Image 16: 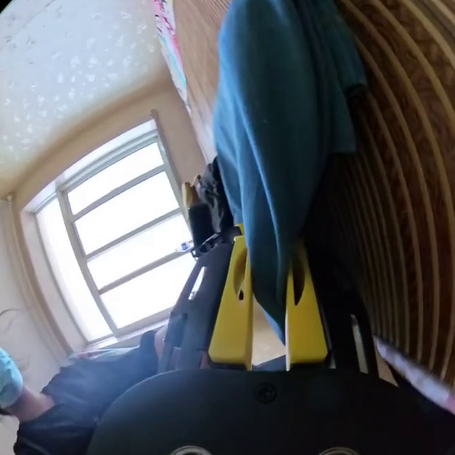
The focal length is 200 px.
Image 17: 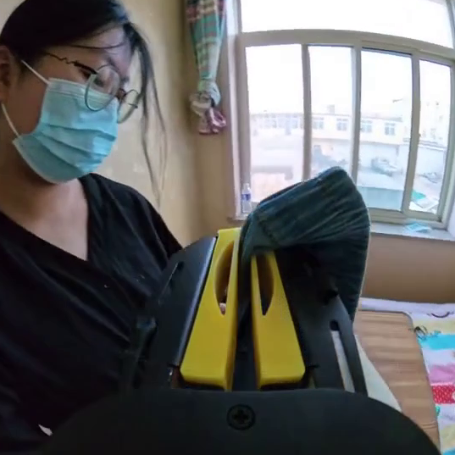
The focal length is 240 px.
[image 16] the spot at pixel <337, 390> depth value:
3.5 centimetres
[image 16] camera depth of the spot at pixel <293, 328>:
6.2 centimetres
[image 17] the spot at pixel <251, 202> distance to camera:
164.7 centimetres
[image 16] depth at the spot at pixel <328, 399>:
3.4 centimetres
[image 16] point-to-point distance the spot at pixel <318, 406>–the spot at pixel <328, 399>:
0.4 centimetres
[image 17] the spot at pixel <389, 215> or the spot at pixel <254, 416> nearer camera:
The spot at pixel <254, 416>
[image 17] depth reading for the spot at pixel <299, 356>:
6.1 centimetres
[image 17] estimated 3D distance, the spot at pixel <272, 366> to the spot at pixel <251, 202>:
161.0 centimetres
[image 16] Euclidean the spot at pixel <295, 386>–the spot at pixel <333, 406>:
1.2 centimetres
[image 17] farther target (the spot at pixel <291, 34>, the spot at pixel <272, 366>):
The spot at pixel <291, 34>
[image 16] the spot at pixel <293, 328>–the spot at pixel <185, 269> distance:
165.4 centimetres
